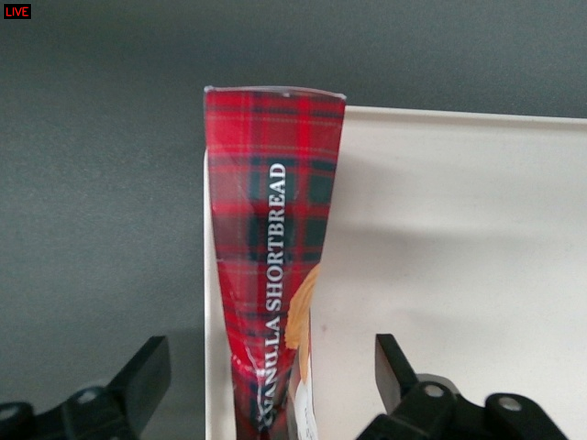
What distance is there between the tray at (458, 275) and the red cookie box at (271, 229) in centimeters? 16.5 centimetres
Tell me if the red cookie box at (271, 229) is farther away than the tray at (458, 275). nope
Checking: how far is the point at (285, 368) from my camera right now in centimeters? 11.5 centimetres
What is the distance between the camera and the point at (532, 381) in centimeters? 23.2 centimetres
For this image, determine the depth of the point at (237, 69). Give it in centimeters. 19.9 centimetres
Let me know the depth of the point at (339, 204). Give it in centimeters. 20.9 centimetres
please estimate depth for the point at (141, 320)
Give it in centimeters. 20.1 centimetres
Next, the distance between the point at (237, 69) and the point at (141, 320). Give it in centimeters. 15.2 centimetres
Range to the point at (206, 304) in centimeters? 20.4 centimetres
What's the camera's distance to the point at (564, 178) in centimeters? 22.7 centimetres
